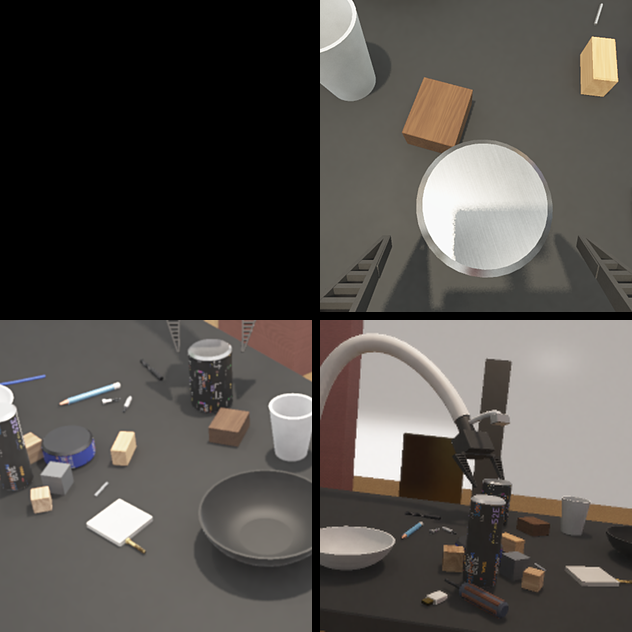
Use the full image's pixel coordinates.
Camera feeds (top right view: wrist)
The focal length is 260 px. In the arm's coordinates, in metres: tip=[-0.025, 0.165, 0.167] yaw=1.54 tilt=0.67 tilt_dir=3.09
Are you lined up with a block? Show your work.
Block: pixel (437, 116)
Spot straight below the gripper: (474, 240)
Gap right in the picture ≈ -0.034 m
Gap up in the picture ≈ 0.111 m
Picture right, in the arm's axes = (cos(yaw), sin(yaw)) = (cos(1.54), sin(1.54)) = (0.031, 1.000)
Picture up, in the arm's axes = (-sin(yaw), cos(yaw)) = (-1.000, 0.031)
Move = gap right × picture right + gap up × picture up = -0.034 × (0.031, 1.000) + 0.111 × (-1.000, 0.031) = (-0.112, -0.031) m
New position = tip + move = (-0.025, 0.165) + (-0.112, -0.031) = (-0.137, 0.134) m
Length of the move = √((-0.112)² + (-0.031)²) = 0.116 m
Lined up (within 0.02 m)? 0.116 ≥ 0.02, so no
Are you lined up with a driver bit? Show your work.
Driver bit: pixel (598, 14)
Spot straight below the gripper: (474, 240)
Gap right in the picture ≈ 0.156 m
Gap up in the picture ≈ 0.264 m
Picture right, in the arm's axes = (cos(yaw), sin(yaw)) = (cos(1.54), sin(1.54)) = (0.031, 1.000)
Picture up, in the arm's axes = (-sin(yaw), cos(yaw)) = (-1.000, 0.031)
Move = gap right × picture right + gap up × picture up = 0.156 × (0.031, 1.000) + 0.264 × (-1.000, 0.031) = (-0.259, 0.164) m
New position = tip + move = (-0.025, 0.165) + (-0.259, 0.164) = (-0.284, 0.329) m
Length of the move = √((-0.259)² + 0.164²) = 0.307 m
Lined up (within 0.02 m)? 0.307 ≥ 0.02, so no
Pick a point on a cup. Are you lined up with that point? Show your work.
Cup: pixel (321, 31)
Spot straight below the gripper: (474, 240)
Gap right in the picture ≈ -0.148 m
Gap up in the picture ≈ 0.192 m
Picture right, in the arm's axes = (cos(yaw), sin(yaw)) = (cos(1.54), sin(1.54)) = (0.031, 1.000)
Picture up, in the arm's axes = (-sin(yaw), cos(yaw)) = (-1.000, 0.031)
Move = gap right × picture right + gap up × picture up = -0.148 × (0.031, 1.000) + 0.192 × (-1.000, 0.031) = (-0.197, -0.142) m
New position = tip + move = (-0.025, 0.165) + (-0.197, -0.142) = (-0.222, 0.023) m
Length of the move = √((-0.197)² + (-0.142)²) = 0.243 m
Lined up (within 0.02 m)? 0.243 ≥ 0.02, so no
